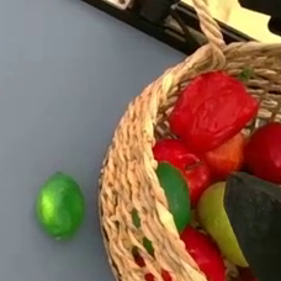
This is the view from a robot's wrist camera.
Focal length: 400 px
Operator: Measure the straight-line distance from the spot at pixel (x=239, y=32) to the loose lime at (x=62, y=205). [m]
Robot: Approximately 0.409m
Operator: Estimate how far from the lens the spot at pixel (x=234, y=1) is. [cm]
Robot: Approximately 70.7cm
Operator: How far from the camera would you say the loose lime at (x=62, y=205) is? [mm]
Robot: Approximately 400mm
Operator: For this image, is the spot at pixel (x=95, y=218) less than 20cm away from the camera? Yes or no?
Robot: No
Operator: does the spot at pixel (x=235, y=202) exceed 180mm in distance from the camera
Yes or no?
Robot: No
